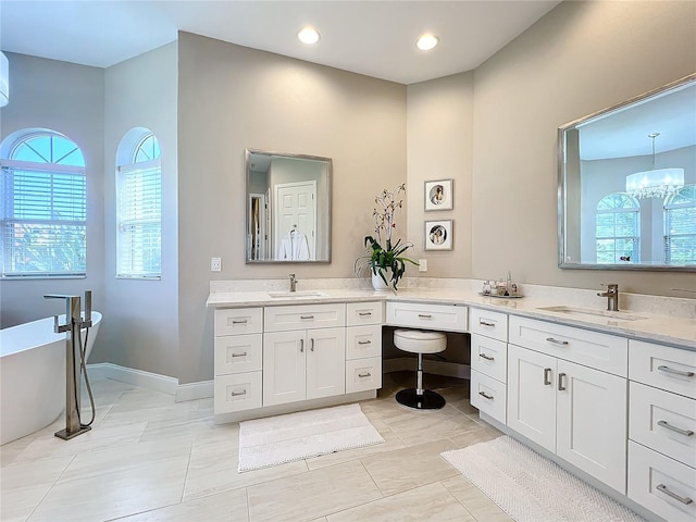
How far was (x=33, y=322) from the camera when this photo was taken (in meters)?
2.83

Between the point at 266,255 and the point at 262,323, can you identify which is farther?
the point at 266,255

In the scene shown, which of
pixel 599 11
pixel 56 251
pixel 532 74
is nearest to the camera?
pixel 599 11

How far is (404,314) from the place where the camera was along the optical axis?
104 inches

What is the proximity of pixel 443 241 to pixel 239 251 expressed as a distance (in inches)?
76.7

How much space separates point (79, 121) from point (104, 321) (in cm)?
196

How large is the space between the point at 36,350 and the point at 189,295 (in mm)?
980

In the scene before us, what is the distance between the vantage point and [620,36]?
6.34 ft

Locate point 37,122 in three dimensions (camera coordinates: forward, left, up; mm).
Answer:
(3027, 2930, 1308)

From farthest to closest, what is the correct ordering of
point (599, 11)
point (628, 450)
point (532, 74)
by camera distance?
point (532, 74)
point (599, 11)
point (628, 450)

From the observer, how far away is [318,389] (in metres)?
2.47

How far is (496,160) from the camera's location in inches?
112

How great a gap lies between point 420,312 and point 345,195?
4.52ft

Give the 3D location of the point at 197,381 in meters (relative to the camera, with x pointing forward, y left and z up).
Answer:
(2.75, 1.29, -1.03)

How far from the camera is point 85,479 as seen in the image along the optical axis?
171cm

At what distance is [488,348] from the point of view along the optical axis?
7.32 feet

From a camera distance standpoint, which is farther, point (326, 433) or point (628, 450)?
point (326, 433)

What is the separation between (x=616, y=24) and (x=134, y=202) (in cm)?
399

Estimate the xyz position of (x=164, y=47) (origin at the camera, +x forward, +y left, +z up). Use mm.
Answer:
(2824, 1613, 1881)

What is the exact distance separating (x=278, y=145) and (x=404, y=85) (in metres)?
1.52

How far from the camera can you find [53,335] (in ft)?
8.10

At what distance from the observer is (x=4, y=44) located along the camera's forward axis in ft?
9.23

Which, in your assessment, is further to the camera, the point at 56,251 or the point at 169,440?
the point at 56,251
